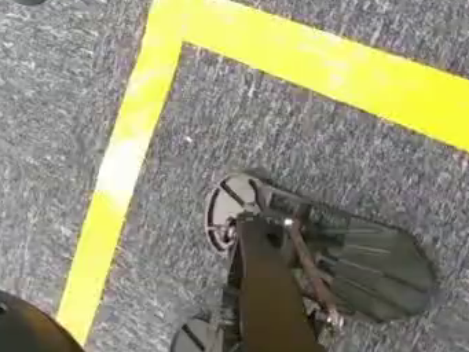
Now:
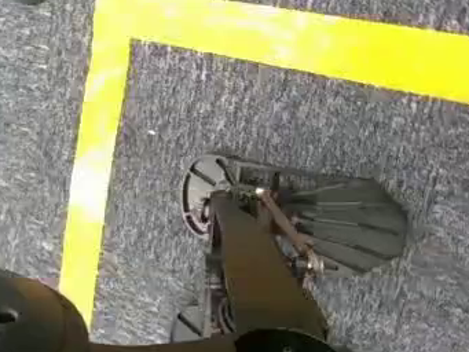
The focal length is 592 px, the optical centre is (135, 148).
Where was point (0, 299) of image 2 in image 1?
[13, 345]
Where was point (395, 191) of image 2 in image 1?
[428, 247]
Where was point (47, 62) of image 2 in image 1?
[95, 49]
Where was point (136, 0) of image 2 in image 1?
[196, 3]
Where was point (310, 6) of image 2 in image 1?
[373, 41]
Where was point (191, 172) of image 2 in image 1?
[222, 187]
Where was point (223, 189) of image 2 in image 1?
[251, 211]
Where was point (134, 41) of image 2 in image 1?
[186, 45]
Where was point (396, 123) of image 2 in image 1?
[443, 178]
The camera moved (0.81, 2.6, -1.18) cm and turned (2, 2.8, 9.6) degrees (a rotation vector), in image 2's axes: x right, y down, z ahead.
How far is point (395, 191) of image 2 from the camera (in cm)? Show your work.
Same point in image 1: (428, 247)
Lens distortion: small
With the camera's turn undone = (428, 247) rotated by (-2, -2.8, -9.6) degrees = (408, 219)
Shift in y = 219 - 191 = 28 px
Pixels from centre = 219 - 148 = 71 px
Depth = (focal length * move down - pixels from centre * move ahead) / shift = (592 * 2.6 - 71 * (-1.18)) / 28 = (1539.2 - (-83.78)) / 28 = 1622.98 / 28 = 58.0 cm
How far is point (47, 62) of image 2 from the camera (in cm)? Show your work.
Same point in image 1: (95, 49)
Lens distortion: small
With the camera's turn undone = (95, 49) rotated by (-2, -2.8, -9.6) degrees = (52, 80)
Shift in y = 80 - 62 = 18 px
Pixels from centre = 80 - 148 = -68 px
Depth = (focal length * move down - pixels from centre * move ahead) / shift = (592 * 2.6 - (-68) * (-1.18)) / 18 = (1539.2 - 80.24) / 18 = 1458.96 / 18 = 81.1 cm
